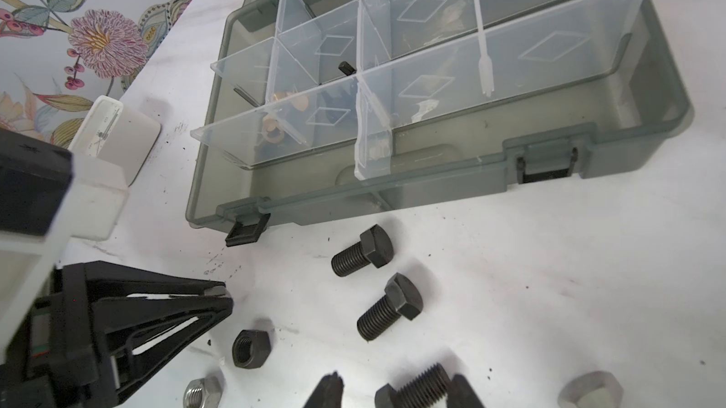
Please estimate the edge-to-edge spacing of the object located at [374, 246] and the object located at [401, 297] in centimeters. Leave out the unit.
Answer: 1.4
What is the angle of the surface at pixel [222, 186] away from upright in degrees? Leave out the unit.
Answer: 2
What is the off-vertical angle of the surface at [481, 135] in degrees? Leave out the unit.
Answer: 88
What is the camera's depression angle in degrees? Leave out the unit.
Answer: 55
